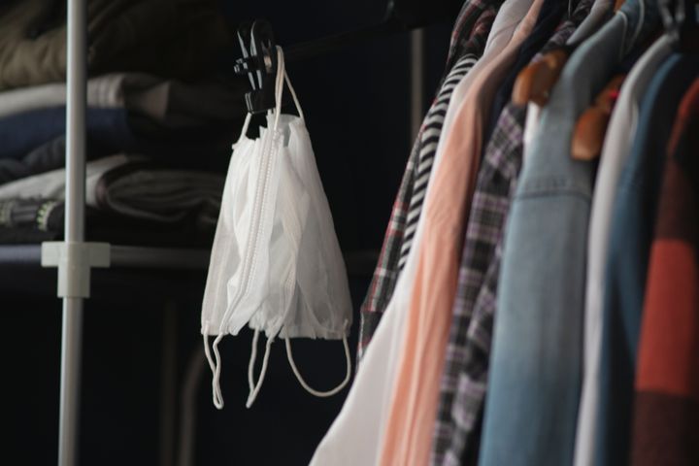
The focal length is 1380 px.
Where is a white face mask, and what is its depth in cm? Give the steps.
Pixel: (275, 249)
Opposite edges: (249, 406), (278, 48)
Size in pixels = sqrt((278 - 249)^2 + (406 - 48)^2) = 359 px
Physical size ≈ 29.7 cm
Distance from the camera = focal length * physical size / size in pixels = 1380 * 29.7 / 359 = 114.2 cm
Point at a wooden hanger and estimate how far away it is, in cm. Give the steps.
Pixel: (595, 122)
Opposite edges: (578, 159), (618, 75)
Size in pixels = sqrt((618 - 578)^2 + (159 - 75)^2) = 93 px
Physical size ≈ 6.1 cm
Distance from the camera = focal length * physical size / size in pixels = 1380 * 6.1 / 93 = 90.5 cm
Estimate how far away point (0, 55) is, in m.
1.425
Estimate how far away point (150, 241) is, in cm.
130.0
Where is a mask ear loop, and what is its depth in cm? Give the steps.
Pixel: (251, 368)
Opposite edges: (249, 407), (258, 330)
Size in pixels = sqrt((258 - 249)^2 + (407 - 330)^2) = 78 px
Physical size ≈ 6.5 cm
Distance from the camera = focal length * physical size / size in pixels = 1380 * 6.5 / 78 = 115.0 cm
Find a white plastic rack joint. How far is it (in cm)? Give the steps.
Pixel: (75, 264)
Opposite edges: (42, 266), (109, 259)
Size in pixels = sqrt((109 - 42)^2 + (266 - 259)^2) = 67 px
Physical size ≈ 5.9 cm
Distance from the camera = focal length * physical size / size in pixels = 1380 * 5.9 / 67 = 121.5 cm
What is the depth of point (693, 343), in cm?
84.3
